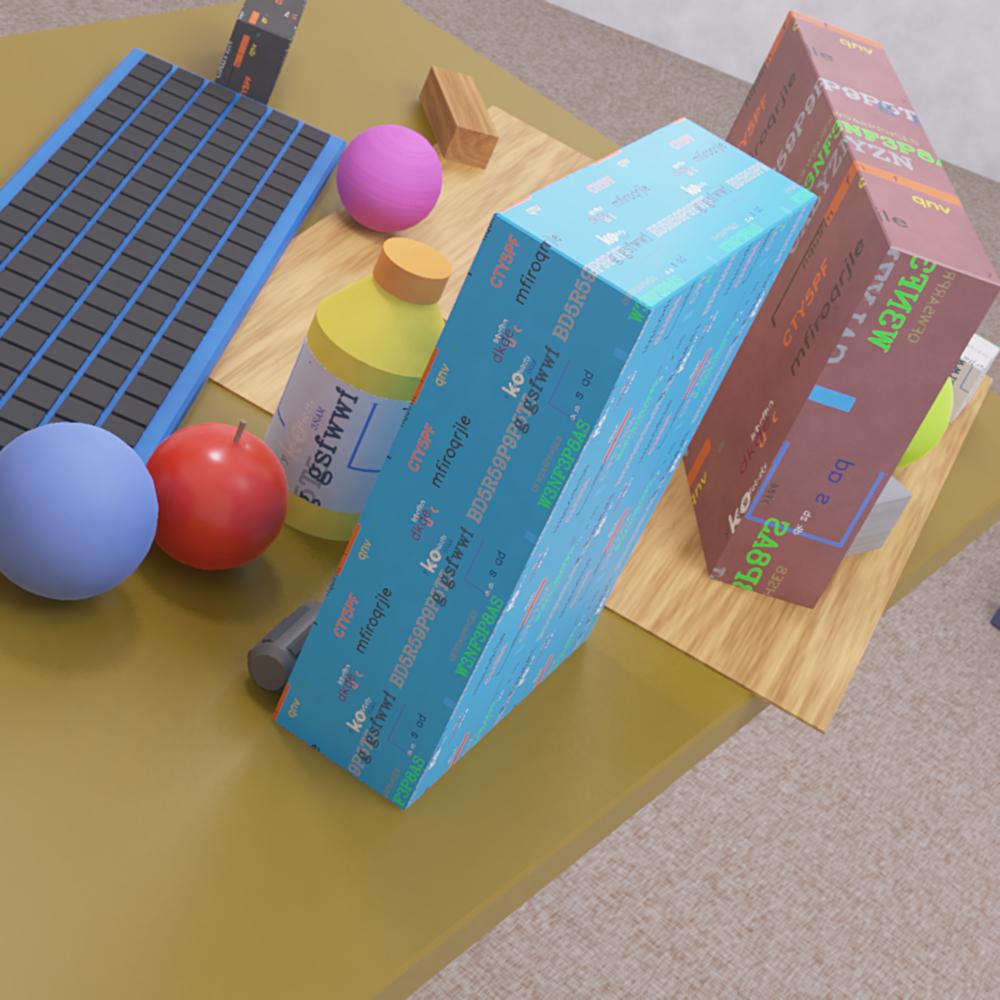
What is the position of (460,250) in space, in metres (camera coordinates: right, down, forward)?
(-0.022, -0.137, 1.238)

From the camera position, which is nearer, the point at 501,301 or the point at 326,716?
the point at 501,301

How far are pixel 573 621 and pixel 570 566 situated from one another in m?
0.077

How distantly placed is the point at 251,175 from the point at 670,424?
0.395 m

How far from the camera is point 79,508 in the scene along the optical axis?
817 mm

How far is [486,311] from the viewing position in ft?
2.460

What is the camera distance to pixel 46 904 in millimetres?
730

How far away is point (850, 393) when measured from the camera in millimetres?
1003

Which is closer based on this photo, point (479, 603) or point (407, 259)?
point (479, 603)

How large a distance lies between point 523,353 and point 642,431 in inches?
3.51

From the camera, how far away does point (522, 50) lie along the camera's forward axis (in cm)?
362.4

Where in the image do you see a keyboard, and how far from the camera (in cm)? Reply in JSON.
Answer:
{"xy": [144, 248], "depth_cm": 107.0}

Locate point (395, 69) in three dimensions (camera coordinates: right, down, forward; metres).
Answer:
(-0.066, -0.270, 1.416)

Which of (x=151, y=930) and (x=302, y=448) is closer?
(x=151, y=930)

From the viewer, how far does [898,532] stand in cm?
116.8

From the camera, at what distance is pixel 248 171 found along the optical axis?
1.179 metres

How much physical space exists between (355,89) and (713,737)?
55.6cm

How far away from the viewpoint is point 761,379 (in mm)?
1065
